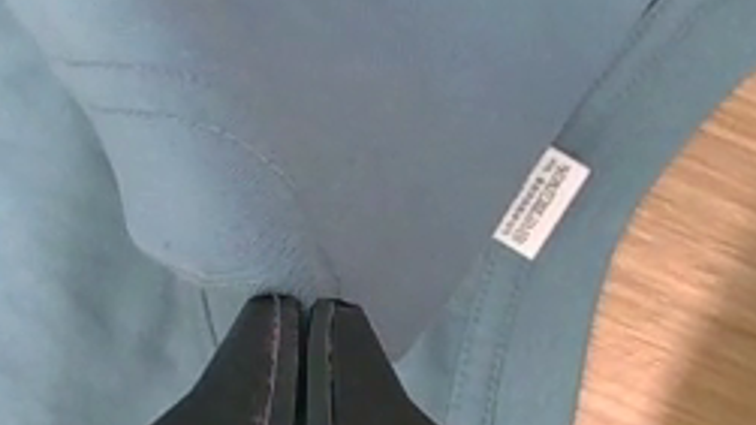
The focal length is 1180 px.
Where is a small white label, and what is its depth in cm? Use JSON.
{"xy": [540, 203], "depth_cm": 27.5}
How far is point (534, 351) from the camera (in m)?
0.28
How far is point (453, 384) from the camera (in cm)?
28.3
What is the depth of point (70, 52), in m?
0.21
